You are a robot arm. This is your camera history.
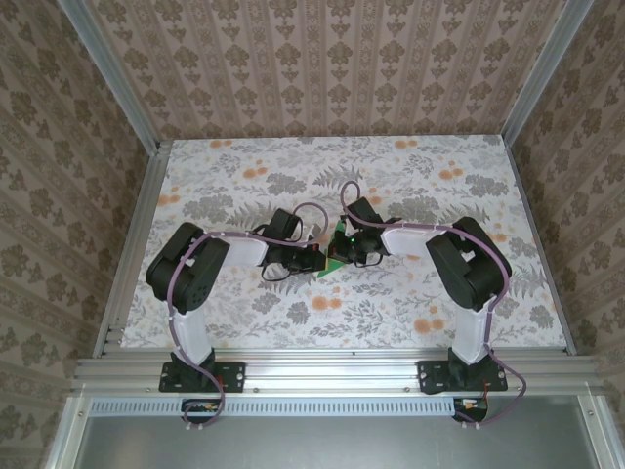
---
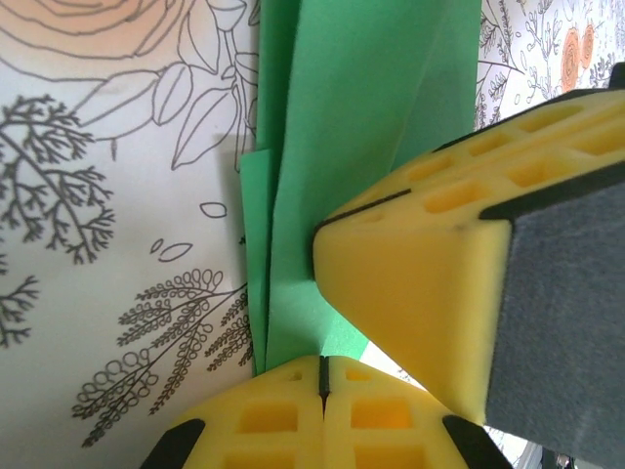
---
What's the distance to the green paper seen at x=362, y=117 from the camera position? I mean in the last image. about 3.4 inches
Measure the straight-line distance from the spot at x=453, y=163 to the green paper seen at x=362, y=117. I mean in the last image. about 0.9 inches
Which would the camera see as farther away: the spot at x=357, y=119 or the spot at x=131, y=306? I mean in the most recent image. the spot at x=357, y=119
